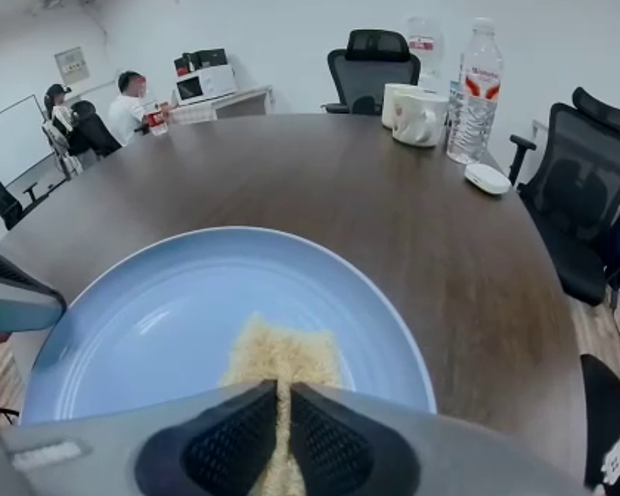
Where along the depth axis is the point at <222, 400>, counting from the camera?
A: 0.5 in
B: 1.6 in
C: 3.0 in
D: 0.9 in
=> C
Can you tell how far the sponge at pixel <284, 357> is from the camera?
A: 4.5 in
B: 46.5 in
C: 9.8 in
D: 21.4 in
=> A
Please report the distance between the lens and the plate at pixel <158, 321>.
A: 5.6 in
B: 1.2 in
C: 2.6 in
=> A
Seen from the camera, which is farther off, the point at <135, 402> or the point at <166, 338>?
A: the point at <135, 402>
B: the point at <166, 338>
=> B
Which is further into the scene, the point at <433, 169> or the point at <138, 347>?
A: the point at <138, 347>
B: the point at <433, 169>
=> B
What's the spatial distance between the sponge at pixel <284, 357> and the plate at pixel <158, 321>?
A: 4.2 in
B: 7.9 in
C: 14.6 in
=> A
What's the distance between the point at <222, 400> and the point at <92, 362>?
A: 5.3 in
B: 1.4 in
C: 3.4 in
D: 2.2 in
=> A
